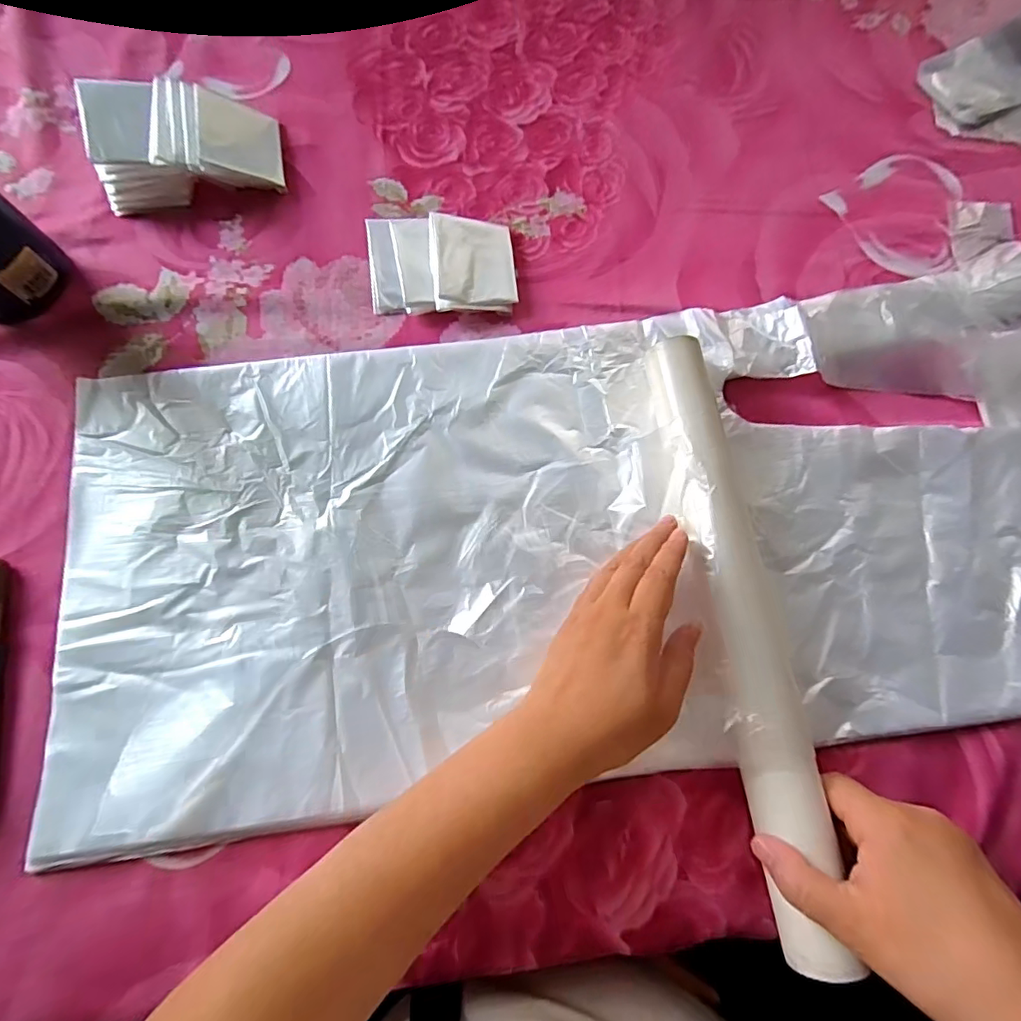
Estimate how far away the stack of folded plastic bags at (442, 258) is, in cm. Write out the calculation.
Opposite edges: (368, 264), (514, 264)
Real span ≈ 11.4 cm
Span in pixels = 514 − 368 = 146 px
Focal length ≈ 520 px
Distance from the camera = focal length × real span ÷ span in pixels = 520 × 11.4 ÷ 146 = 40.6 cm
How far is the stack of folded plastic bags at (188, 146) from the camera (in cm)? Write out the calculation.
Opposite edges: (84, 148), (282, 148)
Real span ≈ 16.3 cm
Span in pixels = 282 − 84 = 198 px
Distance from the camera = focal length × real span ÷ span in pixels = 520 × 16.3 ÷ 198 = 42.8 cm
